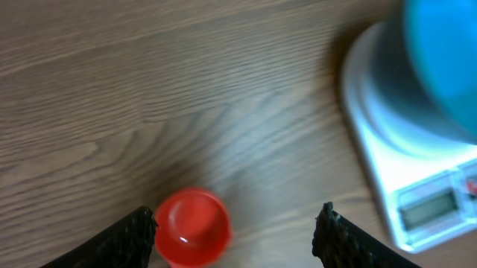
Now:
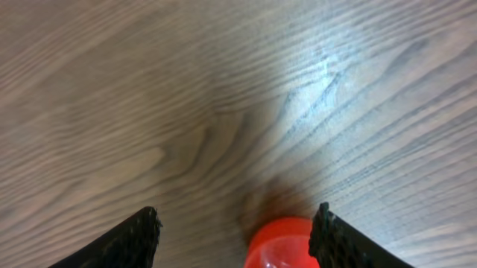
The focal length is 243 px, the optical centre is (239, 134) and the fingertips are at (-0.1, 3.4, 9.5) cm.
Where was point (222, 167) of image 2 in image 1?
[143, 161]
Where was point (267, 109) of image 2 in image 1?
[181, 122]
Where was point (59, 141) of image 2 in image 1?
[1, 130]
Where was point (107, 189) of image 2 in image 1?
[37, 175]
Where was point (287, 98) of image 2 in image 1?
[195, 116]
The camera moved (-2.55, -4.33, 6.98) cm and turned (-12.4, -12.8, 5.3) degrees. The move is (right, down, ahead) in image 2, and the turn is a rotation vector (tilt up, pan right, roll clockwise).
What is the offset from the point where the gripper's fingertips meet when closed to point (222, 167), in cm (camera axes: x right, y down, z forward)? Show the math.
Same point in image 1: (143, 161)
Lens distortion: small
Corrected for the turn = (143, 161) rotated by (12.4, 12.8, -5.3) degrees = (202, 114)
Disparity in y = 114 − 167 = -53 px
Pixels from centre = 114 − 134 = -20 px
Depth = (focal length × move down − pixels from centre × move ahead) ÷ disparity = (243 × (-4.33) − (-20) × 6.98) ÷ (-53) = (-1052.19 − (-139.6)) ÷ (-53) = -912.59 ÷ (-53) = 17.2 cm
Right of the camera = (x − centre x) × depth ÷ focal length = (222 − 239) × 17.2 ÷ 243 = -1.2 cm
Down from the camera = (y − centre y) × depth ÷ focal length = (167 − 134) × 17.2 ÷ 243 = 2.3 cm
Offset = (right, down, depth) − fingertips = (-1.2, 2.3, 17.2) − (-0.1, 3.4, 9.5) = (-1.1, -1.1, 7.7) cm
Between the fingers? no
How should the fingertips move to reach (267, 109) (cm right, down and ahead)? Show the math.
Same point in image 1: (181, 122)
Lens distortion: small
Corrected for the turn = (181, 122) rotated by (12.4, 12.8, -5.3) degrees = (232, 72)
Disparity in y = 72 − 109 = -37 px
Pixels from centre = 72 − 134 = -62 px
Depth = (focal length × move down − pixels from centre × move ahead) ÷ disparity = (243 × (-4.33) − (-62) × 6.98) ÷ (-37) = (-1052.19 − (-432.76)) ÷ (-37) = -619.43 ÷ (-37) = 16.7 cm
Right of the camera = (x − centre x) × depth ÷ focal length = (267 − 239) × 16.7 ÷ 243 = 1.9 cm
Down from the camera = (y − centre y) × depth ÷ focal length = (109 − 134) × 16.7 ÷ 243 = -1.7 cm
Offset = (right, down, depth) − fingertips = (1.9, -1.7, 16.7) − (-0.1, 3.4, 9.5) = (2.0, -5.1, 7.2) cm
Between the fingers? no
